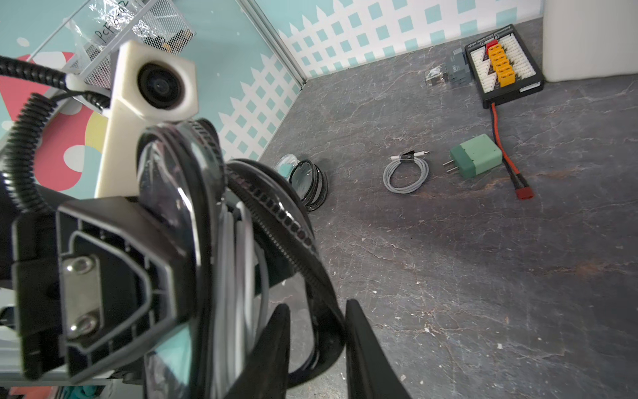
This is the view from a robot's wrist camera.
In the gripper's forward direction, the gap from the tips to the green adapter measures 218 mm.
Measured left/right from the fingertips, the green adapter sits 210 mm right.
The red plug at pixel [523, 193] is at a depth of 257 mm.
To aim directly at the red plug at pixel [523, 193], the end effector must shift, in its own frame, down.
